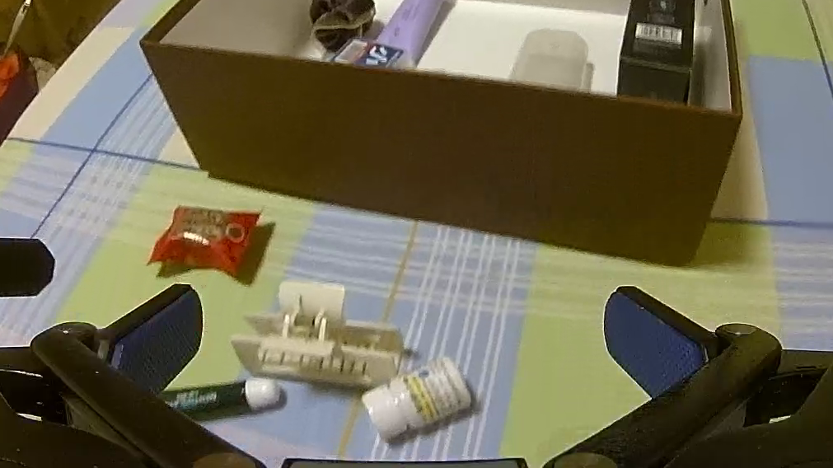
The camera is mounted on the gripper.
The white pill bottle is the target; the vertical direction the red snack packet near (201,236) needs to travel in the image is down.
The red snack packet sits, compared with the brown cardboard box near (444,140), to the left in the photo.
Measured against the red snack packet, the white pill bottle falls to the right in the image.
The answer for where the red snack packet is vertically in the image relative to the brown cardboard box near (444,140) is down.
